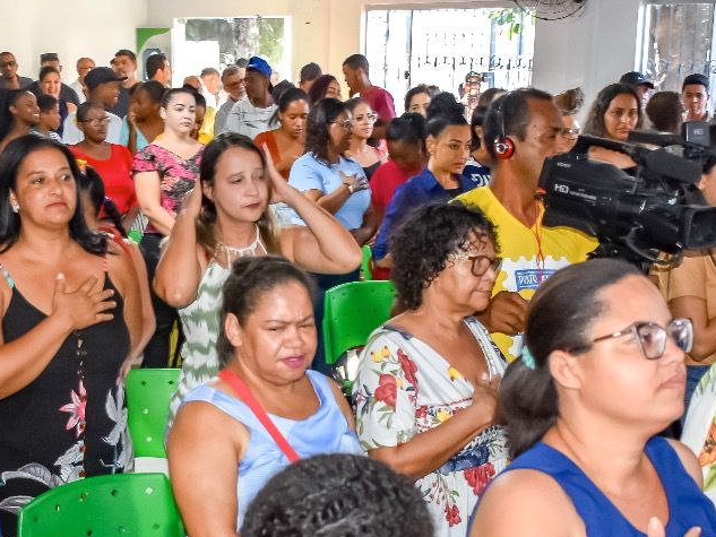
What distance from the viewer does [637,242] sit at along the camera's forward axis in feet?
10.0

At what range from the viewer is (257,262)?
8.20 ft

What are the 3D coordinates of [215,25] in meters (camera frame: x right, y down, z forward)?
(-2.02, -3.39, 17.29)

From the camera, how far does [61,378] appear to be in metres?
3.06

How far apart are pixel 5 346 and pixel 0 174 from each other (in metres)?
0.49

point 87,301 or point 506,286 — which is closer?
point 87,301

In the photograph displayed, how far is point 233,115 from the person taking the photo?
9.37 meters

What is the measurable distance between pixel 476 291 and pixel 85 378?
1.04 metres

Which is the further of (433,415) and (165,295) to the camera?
(165,295)

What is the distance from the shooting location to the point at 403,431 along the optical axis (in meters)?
2.71

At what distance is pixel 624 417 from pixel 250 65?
27.4 ft

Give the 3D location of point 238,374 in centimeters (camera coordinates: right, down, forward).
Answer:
(-24, 21, 242)

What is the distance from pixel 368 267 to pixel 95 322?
2477mm

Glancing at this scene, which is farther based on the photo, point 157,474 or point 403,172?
point 403,172

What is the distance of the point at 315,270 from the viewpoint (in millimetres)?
4365

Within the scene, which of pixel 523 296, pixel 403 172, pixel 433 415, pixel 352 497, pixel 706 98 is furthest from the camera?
pixel 706 98

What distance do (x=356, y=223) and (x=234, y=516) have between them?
13.2 feet

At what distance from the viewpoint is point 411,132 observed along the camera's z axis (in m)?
6.20

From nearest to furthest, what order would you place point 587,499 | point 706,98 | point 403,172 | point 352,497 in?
point 352,497, point 587,499, point 403,172, point 706,98

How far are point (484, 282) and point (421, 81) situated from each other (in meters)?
12.2

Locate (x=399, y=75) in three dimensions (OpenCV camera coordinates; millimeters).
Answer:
(479, -2310, 15008)

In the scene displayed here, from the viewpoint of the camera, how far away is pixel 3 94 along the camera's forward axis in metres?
7.26

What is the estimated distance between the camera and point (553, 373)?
6.12 feet
